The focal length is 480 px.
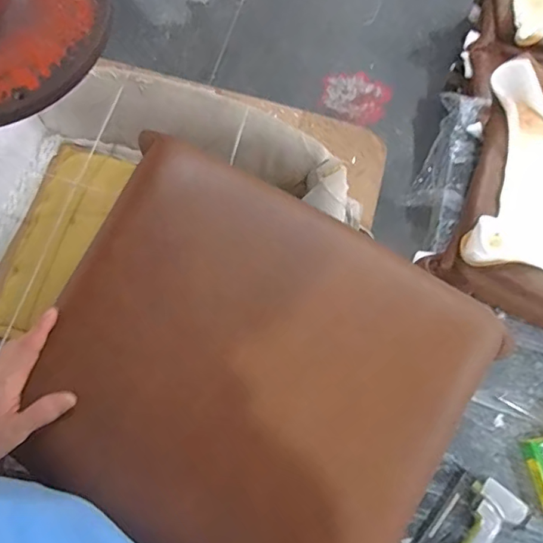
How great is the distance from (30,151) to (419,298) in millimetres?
578

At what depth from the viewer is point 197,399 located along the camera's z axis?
51.0cm

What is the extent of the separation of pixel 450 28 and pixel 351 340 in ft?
6.773

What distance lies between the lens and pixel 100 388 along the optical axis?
0.491m

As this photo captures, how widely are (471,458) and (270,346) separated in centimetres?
61.5

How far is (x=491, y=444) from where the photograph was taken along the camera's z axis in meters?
0.938

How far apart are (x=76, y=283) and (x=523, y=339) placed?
86.9cm

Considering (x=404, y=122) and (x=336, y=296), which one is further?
(x=404, y=122)

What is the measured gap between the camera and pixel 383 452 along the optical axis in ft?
1.654

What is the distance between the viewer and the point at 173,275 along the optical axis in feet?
1.706

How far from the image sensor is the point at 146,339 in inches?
19.97

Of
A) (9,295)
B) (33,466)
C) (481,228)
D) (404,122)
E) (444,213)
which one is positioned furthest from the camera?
(404,122)

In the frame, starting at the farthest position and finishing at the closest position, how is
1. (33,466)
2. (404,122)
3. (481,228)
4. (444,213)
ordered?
(404,122) > (444,213) > (481,228) > (33,466)

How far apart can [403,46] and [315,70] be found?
383mm

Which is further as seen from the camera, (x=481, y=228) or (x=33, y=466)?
(x=481, y=228)

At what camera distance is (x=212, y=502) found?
0.487 m

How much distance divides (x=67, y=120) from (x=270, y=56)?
1666 mm

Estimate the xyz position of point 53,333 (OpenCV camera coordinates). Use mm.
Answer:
(-235, 67, 494)

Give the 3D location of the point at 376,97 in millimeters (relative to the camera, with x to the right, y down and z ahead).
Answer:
(445, -744, 2101)

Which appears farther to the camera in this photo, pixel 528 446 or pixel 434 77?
pixel 434 77

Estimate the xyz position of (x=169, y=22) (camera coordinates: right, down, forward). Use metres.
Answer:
(-0.460, -1.108, 2.113)

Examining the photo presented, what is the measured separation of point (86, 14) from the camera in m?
0.238

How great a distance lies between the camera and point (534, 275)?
36.11 inches
